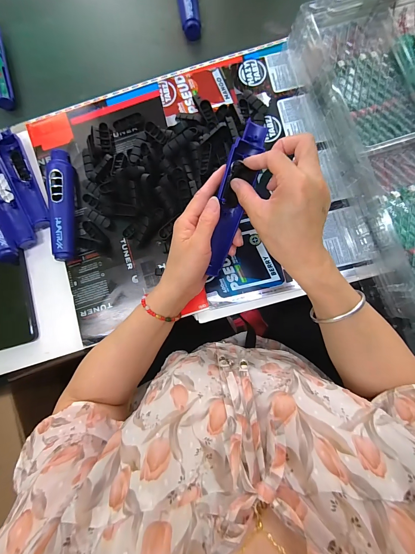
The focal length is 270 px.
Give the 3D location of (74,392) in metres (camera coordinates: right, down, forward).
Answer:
(-0.165, 0.143, 0.332)

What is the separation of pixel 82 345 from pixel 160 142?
0.322m

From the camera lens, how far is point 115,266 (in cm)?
40.9

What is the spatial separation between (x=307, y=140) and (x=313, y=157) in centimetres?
1.8

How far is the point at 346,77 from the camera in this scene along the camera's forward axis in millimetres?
376

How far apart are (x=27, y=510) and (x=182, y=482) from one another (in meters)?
0.128

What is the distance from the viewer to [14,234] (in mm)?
410

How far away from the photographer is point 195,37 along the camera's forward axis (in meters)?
0.460

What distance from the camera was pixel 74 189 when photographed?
43.1 cm

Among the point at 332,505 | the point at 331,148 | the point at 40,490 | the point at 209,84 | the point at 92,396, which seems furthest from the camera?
the point at 209,84

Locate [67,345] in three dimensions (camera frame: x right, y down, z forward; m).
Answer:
(-0.208, 0.101, 0.395)

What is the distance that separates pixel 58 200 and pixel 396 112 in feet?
1.636

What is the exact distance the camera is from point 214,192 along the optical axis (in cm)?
30.1

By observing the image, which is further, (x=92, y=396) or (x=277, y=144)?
(x=92, y=396)

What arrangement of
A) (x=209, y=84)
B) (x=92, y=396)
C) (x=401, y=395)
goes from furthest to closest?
(x=209, y=84) > (x=92, y=396) > (x=401, y=395)

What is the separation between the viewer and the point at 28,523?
0.204 meters

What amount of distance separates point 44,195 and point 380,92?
1.688 feet

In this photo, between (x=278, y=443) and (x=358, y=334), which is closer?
(x=278, y=443)

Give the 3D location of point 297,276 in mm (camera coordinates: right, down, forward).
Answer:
(92, -1, 276)

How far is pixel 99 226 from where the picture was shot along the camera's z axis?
414 mm

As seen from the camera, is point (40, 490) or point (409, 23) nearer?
point (40, 490)

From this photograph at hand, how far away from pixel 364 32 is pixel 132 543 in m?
0.621

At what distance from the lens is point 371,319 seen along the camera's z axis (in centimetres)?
28.6
